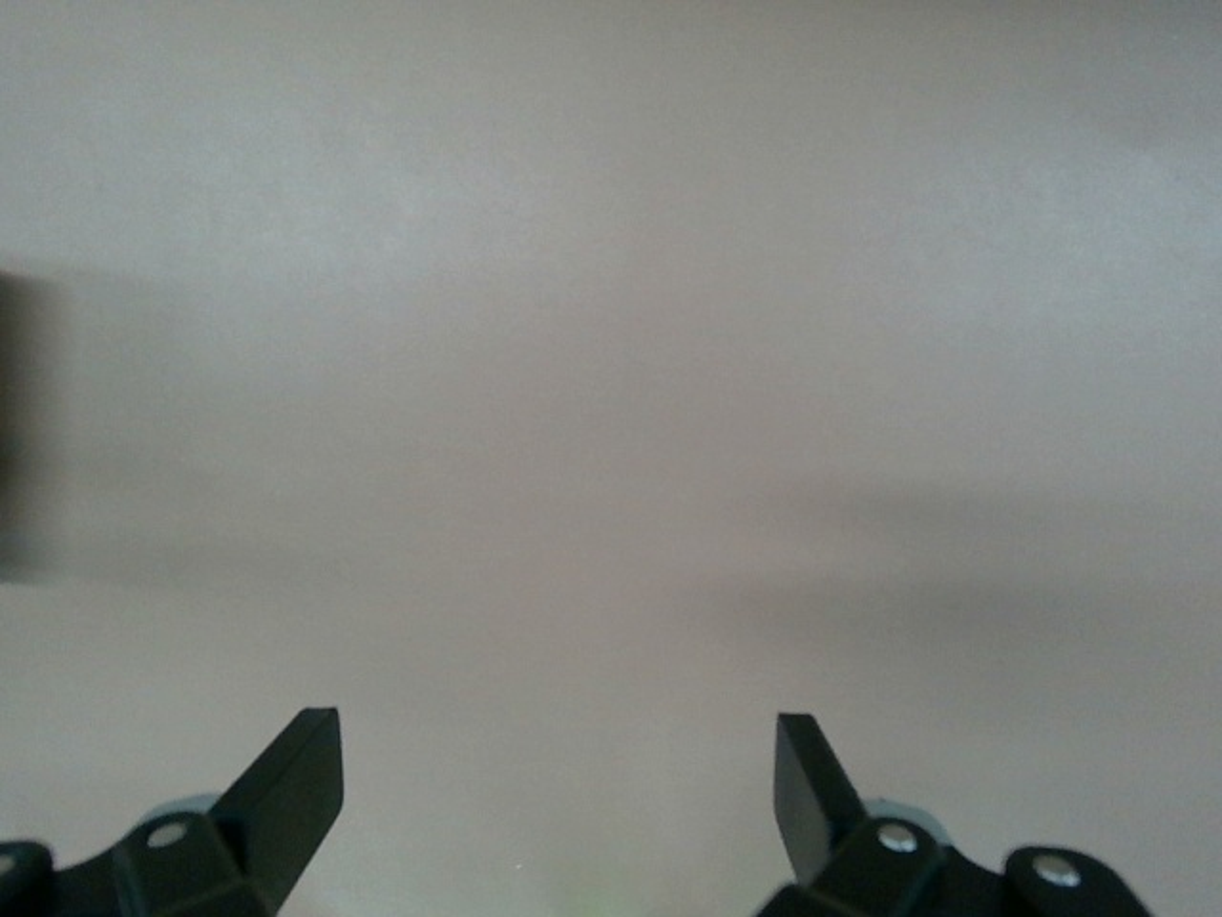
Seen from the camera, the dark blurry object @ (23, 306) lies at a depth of 57 cm.
